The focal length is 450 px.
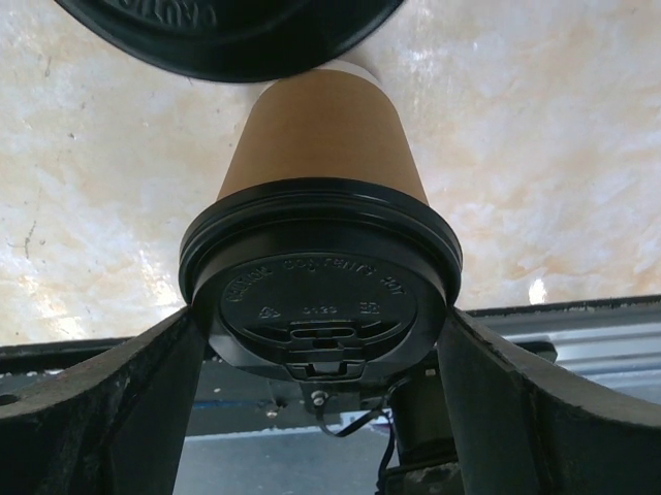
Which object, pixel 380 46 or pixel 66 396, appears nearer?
pixel 66 396

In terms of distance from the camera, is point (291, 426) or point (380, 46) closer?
point (380, 46)

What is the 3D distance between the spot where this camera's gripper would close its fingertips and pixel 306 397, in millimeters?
247

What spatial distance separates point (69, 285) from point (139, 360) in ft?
0.72

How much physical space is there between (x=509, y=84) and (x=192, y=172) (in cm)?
15.6

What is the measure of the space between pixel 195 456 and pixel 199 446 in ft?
0.08

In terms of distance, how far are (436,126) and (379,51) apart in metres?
0.05

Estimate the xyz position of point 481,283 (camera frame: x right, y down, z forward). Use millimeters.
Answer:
(100, 24, 293)

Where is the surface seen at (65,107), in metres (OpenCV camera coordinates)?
(-0.118, -0.062, 0.198)

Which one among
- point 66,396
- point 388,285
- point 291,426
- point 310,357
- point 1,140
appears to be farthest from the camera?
point 291,426

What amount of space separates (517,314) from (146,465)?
0.28 m

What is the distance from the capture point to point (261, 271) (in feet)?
0.36

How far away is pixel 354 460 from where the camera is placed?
475mm

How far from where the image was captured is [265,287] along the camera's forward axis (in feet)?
0.38

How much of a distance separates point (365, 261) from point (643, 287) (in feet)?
0.94

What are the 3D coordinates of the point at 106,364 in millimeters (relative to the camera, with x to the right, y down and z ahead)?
(-47, 24, 93)

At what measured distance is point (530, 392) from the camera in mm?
80

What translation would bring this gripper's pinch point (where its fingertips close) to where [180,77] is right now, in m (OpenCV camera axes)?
(-0.062, -0.094, 0.043)

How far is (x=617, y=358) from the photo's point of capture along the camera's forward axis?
1.183 ft

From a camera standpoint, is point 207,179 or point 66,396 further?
point 207,179

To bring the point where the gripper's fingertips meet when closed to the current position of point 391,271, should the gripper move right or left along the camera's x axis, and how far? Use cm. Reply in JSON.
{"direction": "right", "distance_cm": 1.8}

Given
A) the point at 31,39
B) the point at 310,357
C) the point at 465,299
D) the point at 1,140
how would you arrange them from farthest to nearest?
the point at 465,299, the point at 1,140, the point at 31,39, the point at 310,357

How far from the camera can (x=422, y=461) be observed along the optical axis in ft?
0.94

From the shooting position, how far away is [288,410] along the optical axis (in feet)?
1.26

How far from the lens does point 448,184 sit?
9.32 inches

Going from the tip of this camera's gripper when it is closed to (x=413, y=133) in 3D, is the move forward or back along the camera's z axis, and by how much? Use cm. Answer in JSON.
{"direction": "forward", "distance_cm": 6.7}

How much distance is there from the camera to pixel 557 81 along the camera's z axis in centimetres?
20.0
